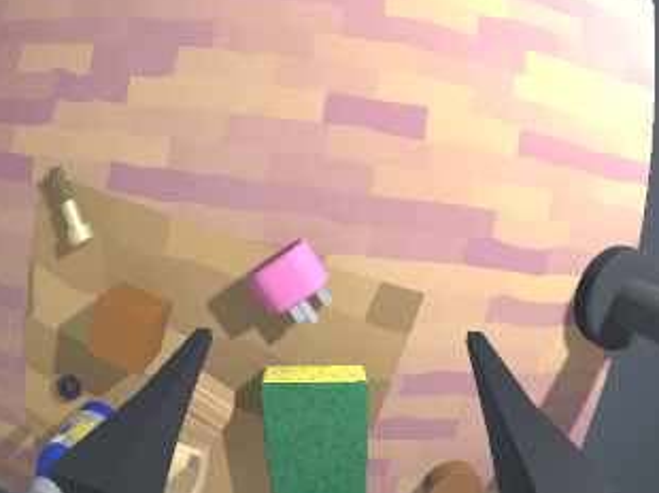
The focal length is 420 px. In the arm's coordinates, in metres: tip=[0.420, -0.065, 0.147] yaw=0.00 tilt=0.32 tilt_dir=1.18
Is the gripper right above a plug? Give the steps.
Plug: at (290, 281)
Spot straight below the gripper: (324, 261)
Offset right in the image ≈ -0.022 m
Offset up in the image ≈ -0.004 m
Image right, in the arm's axes = (cos(yaw), sin(yaw)) = (cos(0.00), sin(0.00)) = (1.000, 0.000)
Image up, in the arm's axes = (-sin(yaw), cos(yaw)) = (0.000, 1.000)
Move = offset right · image right + offset up · image up = -0.022 · (1.000, 0.000) + (-0.004) · (0.000, 1.000) = (-0.022, -0.004) m
Target = tip + move = (0.420, -0.065) + (-0.022, -0.004) = (0.398, -0.069) m
Length of the move = √((-0.022)² + (-0.004)²) = 0.022 m
Lined up (within 0.02 m)? 0.022 ≥ 0.02, so no
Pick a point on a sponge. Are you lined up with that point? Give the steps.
Sponge: at (315, 432)
Spot straight below the gripper: (324, 261)
Offset right in the image ≈ -0.010 m
Offset up in the image ≈ -0.115 m
Image right, in the arm's axes = (cos(yaw), sin(yaw)) = (cos(0.00), sin(0.00)) = (1.000, 0.000)
Image up, in the arm's axes = (-sin(yaw), cos(yaw)) = (0.000, 1.000)
Move = offset right · image right + offset up · image up = -0.010 · (1.000, 0.000) + (-0.115) · (0.000, 1.000) = (-0.010, -0.115) m
Target = tip + move = (0.420, -0.065) + (-0.010, -0.115) = (0.410, -0.180) m
Length of the move = √((-0.010)² + (-0.115)²) = 0.115 m
Lined up (within 0.02 m)? 0.115 ≥ 0.02, so no
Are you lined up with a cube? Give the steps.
Cube: at (207, 413)
Spot straight below the gripper: (324, 261)
Offset right in the image ≈ -0.082 m
Offset up in the image ≈ -0.096 m
Image right, in the arm's axes = (cos(yaw), sin(yaw)) = (cos(0.00), sin(0.00)) = (1.000, 0.000)
Image up, in the arm's axes = (-sin(yaw), cos(yaw)) = (0.000, 1.000)
Move = offset right · image right + offset up · image up = -0.082 · (1.000, 0.000) + (-0.096) · (0.000, 1.000) = (-0.082, -0.096) m
Target = tip + move = (0.420, -0.065) + (-0.082, -0.096) = (0.338, -0.161) m
Length of the move = √((-0.082)² + (-0.096)²) = 0.126 m
Lined up (within 0.02 m)? 0.126 ≥ 0.02, so no
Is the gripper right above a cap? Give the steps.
Cap: at (451, 487)
Spot straight below the gripper: (324, 261)
Offset right in the image ≈ 0.100 m
Offset up in the image ≈ -0.198 m
Image right, in the arm's axes = (cos(yaw), sin(yaw)) = (cos(0.00), sin(0.00)) = (1.000, 0.000)
Image up, in the arm's axes = (-sin(yaw), cos(yaw)) = (0.000, 1.000)
Move = offset right · image right + offset up · image up = 0.100 · (1.000, 0.000) + (-0.198) · (0.000, 1.000) = (0.100, -0.198) m
Target = tip + move = (0.420, -0.065) + (0.100, -0.198) = (0.520, -0.263) m
Length of the move = √(0.100² + (-0.198)²) = 0.222 m
Lined up (within 0.02 m)? 0.222 ≥ 0.02, so no
